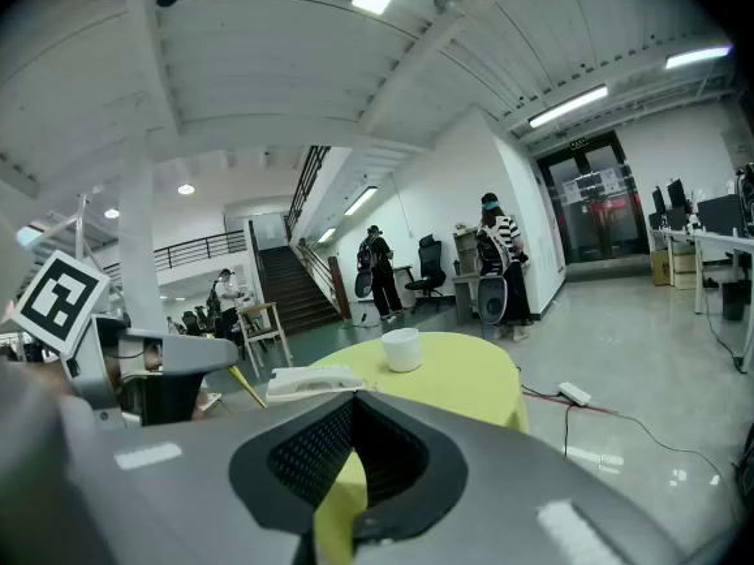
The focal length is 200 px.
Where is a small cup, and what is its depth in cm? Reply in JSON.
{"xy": [401, 349], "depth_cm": 49.1}
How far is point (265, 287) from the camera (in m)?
3.451
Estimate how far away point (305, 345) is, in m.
2.753
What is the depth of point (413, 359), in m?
0.511
